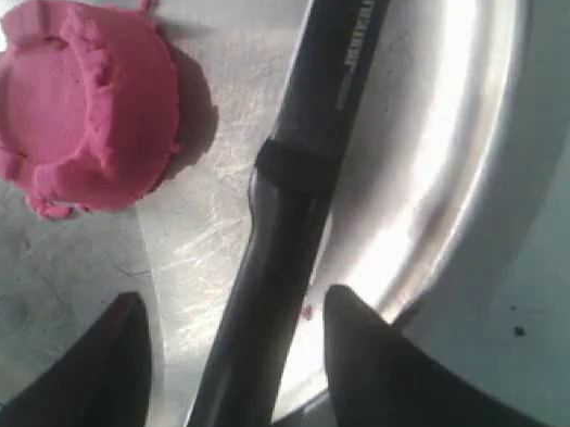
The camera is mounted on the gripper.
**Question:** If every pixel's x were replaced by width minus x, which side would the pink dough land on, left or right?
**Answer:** right

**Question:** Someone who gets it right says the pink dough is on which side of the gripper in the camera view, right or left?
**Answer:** left

